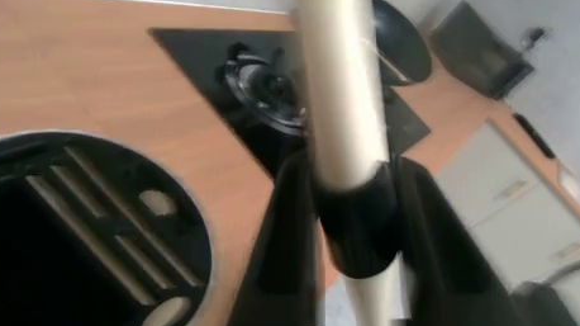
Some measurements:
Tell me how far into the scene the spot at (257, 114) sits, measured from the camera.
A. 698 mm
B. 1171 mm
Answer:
A
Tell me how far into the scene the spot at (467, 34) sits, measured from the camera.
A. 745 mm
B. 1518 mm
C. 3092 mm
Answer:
B
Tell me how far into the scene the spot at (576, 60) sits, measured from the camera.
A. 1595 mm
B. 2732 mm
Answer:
A
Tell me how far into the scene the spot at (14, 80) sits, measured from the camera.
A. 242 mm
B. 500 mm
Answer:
B
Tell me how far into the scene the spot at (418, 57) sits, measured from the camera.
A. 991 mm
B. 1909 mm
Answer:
A
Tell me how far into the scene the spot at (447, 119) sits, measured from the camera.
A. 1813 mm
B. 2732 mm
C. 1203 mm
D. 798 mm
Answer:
C
